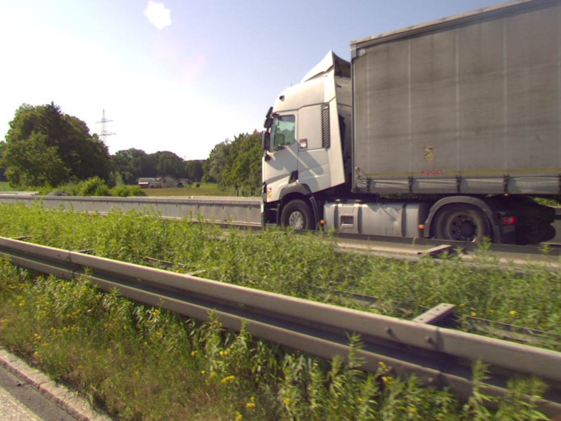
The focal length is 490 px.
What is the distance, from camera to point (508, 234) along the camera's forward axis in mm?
7407

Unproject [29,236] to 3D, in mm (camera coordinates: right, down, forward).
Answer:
(-3589, 344, 7438)

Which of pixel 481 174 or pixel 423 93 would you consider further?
pixel 423 93

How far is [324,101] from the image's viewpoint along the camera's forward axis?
10.1m

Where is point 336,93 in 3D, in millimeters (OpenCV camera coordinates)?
(1171, -2307, 9823)

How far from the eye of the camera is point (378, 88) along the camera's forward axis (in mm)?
9101

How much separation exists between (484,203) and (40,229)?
8.08 m

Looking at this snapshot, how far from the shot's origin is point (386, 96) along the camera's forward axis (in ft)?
29.5

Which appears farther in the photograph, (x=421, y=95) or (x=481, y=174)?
(x=421, y=95)

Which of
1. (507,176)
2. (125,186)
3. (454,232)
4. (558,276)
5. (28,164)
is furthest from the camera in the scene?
(28,164)

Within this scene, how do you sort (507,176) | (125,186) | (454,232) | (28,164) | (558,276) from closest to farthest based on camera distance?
(558,276)
(507,176)
(454,232)
(125,186)
(28,164)

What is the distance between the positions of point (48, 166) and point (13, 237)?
61.3m

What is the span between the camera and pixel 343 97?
970 cm

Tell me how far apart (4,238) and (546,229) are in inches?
319

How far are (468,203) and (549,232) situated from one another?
188 centimetres

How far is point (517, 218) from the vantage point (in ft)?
25.5

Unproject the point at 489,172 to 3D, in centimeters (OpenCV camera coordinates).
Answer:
(330, -58, 747)

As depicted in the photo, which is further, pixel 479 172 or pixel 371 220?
pixel 371 220

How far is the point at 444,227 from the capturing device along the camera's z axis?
8160 millimetres

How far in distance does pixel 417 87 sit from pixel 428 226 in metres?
2.39

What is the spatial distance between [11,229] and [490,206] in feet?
25.0

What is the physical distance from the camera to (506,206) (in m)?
8.88

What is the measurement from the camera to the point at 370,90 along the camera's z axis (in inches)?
362
